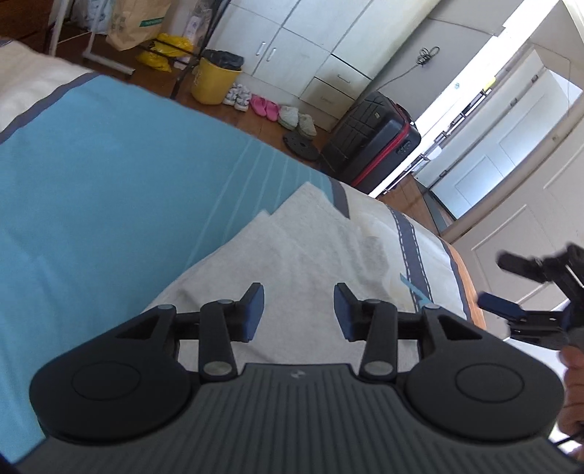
How far is the striped bedspread at (109, 190) from the pale grey garment at (311, 256)?
[1] 58.5 centimeters
[2] 24.4 centimeters
[3] 37.8 centimeters
[2] 24.4 centimeters
How far is the black suitcase at (373, 149) from pixel (249, 53)?
[1] 193.5 centimeters
[2] 95.7 centimeters
[2] 95.7 centimeters
How far is the yellow bin at (215, 81) from pixel (175, 154)?
[1] 72.8 centimeters
[2] 102.7 centimeters
[3] 51.6 centimeters
[2] 102.7 centimeters
How far is pixel (215, 315) from pixel (133, 90)?
[1] 46.4 centimeters
[2] 24.4 centimeters
[3] 88.3 centimeters
[4] 12.8 centimeters
[1] 46.4 centimeters
How far is pixel (431, 71) from pixel (412, 83)?
[1] 14.0 centimeters
[2] 22.7 centimeters
[1] 14.0 centimeters
Check: pixel (412, 83) nearer than 260 centimeters to camera?
[1] Yes
[2] No
[1] Yes
At what distance from the camera does the black suitcase at (373, 149) appear?
[1] 101.8 centimeters
[2] 62.3 centimeters
[1] 101.8 centimeters
Range to the yellow bin at (215, 81)?
[1] 54.3 centimeters
[2] 112.8 centimeters
[2] 112.8 centimeters
